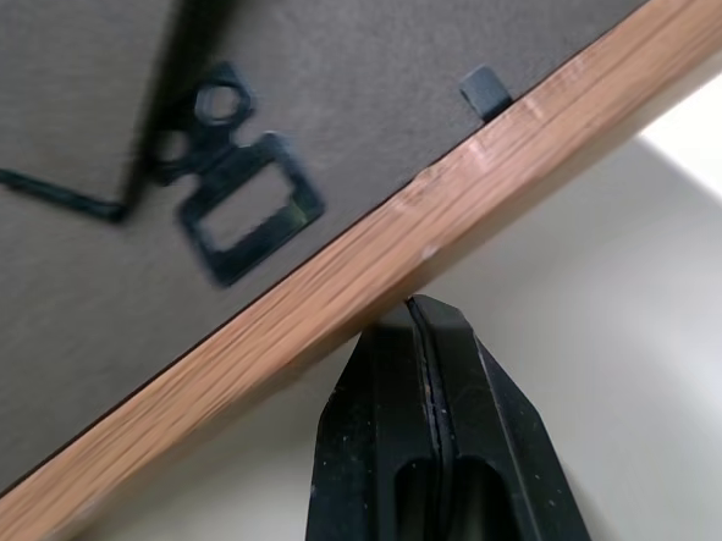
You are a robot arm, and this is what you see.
Operator: Find out if the surface at (562, 56) is farther than 6 in from the camera
(Y/N)
Robot: N
Operator: I want to know how far the surface at (45, 265) is from the camera. Reply in plain English.
Robot: It's about 3.7 in away.
Operator: What is the Euclidean distance between the surface at (279, 71) and the surface at (120, 326)? Reply in plain English.
Robot: About 2.2 in, straight-line.
